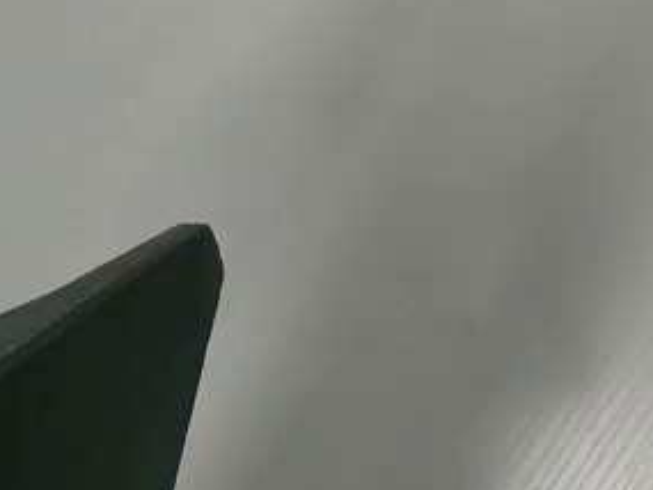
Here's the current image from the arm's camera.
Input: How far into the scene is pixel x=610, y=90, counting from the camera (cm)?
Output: The camera is 32.0 centimeters from pixel x=610, y=90.
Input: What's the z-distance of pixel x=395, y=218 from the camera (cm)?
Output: Close to 33.1 centimeters.
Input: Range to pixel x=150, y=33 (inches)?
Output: The camera is 13.9 inches from pixel x=150, y=33.
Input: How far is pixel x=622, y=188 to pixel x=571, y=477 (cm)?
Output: About 10.3 centimeters apart.
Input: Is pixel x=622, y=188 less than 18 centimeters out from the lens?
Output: nope
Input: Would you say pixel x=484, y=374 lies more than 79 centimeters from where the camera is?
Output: nope
